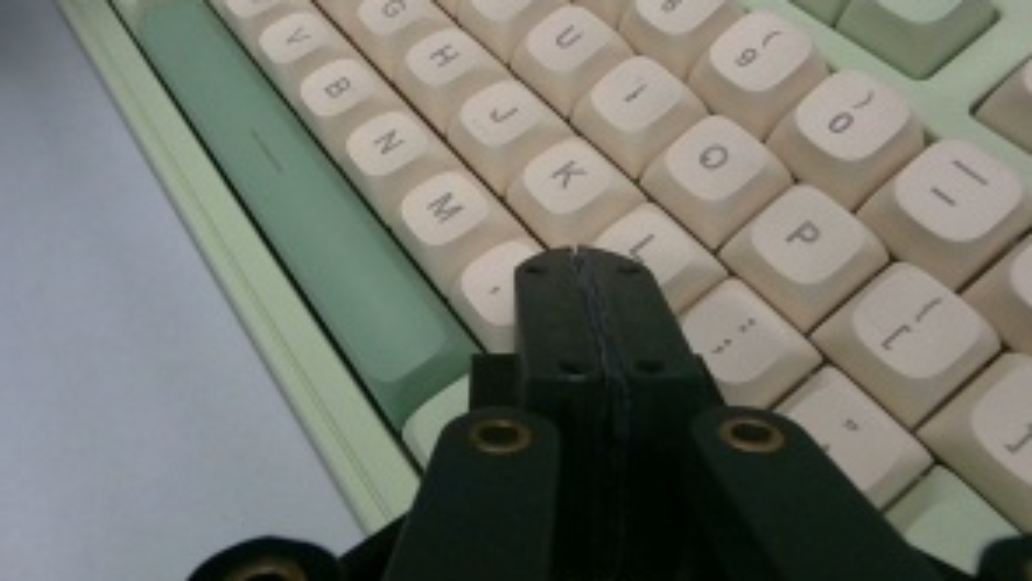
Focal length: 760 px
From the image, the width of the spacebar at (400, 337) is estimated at 0.7 in.
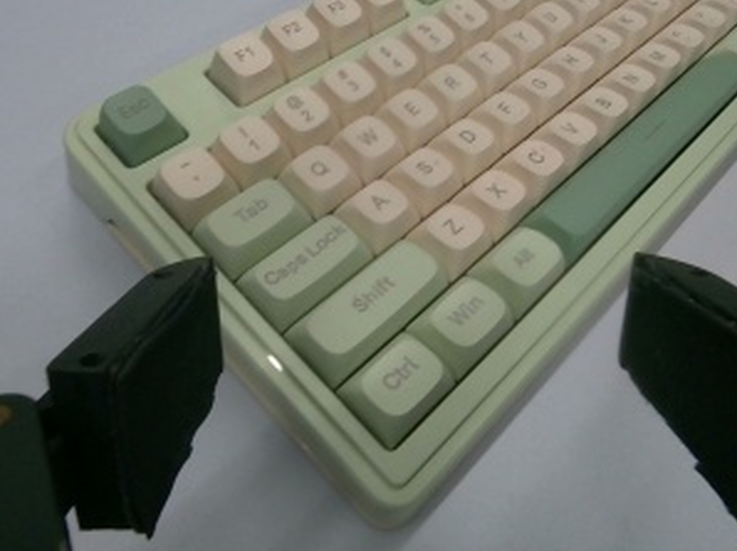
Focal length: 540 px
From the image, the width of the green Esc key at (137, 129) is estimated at 0.7 in.
